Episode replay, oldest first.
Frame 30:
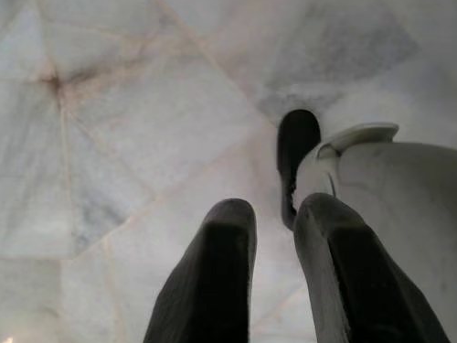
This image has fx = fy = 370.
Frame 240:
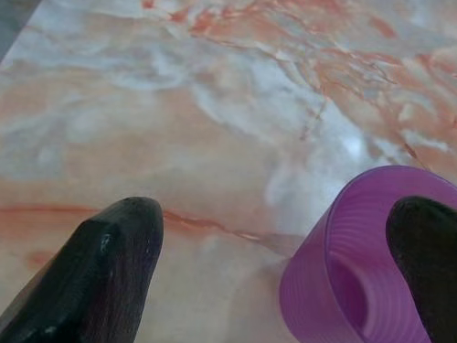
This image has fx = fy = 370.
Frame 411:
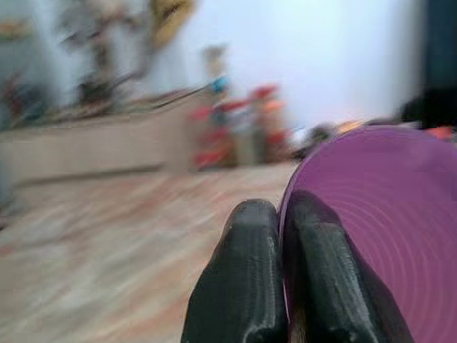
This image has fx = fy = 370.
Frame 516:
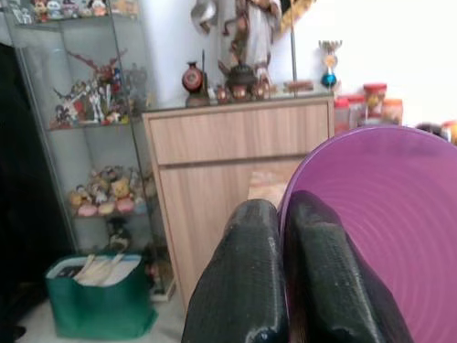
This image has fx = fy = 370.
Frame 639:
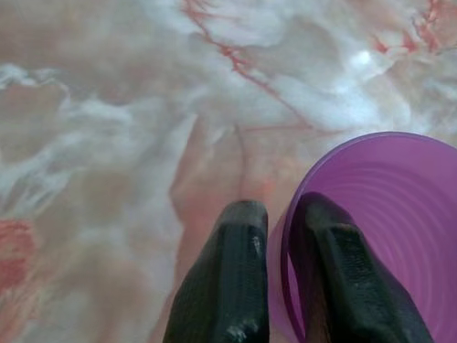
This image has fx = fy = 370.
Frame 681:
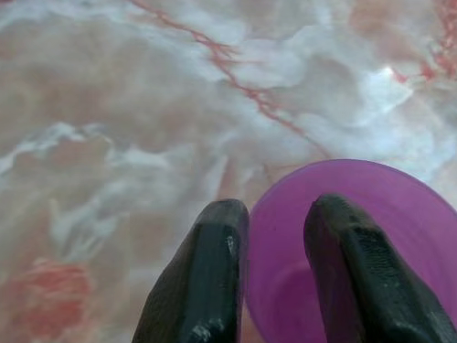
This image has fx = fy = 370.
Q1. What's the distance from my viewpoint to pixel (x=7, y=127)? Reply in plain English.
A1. Somewhere near 25.6 centimetres.

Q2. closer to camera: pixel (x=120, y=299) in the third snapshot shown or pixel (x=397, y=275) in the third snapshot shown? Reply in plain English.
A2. Pixel (x=397, y=275) in the third snapshot shown is nearer the lens.

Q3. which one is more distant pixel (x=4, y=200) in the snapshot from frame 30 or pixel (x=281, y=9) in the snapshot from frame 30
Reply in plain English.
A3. The more distant is pixel (x=4, y=200) in the snapshot from frame 30.

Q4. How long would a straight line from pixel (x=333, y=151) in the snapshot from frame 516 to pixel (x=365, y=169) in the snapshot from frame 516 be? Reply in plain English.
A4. Straight line: 2.0 centimetres.

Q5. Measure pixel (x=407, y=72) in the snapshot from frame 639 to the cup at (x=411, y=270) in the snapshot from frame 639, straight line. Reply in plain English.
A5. I get 16.5 centimetres.

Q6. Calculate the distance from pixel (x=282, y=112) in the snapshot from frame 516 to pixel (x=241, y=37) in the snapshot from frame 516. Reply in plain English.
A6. 38.0 centimetres or so.

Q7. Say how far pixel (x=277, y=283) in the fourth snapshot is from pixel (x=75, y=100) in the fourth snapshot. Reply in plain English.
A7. Close to 154.8 centimetres.

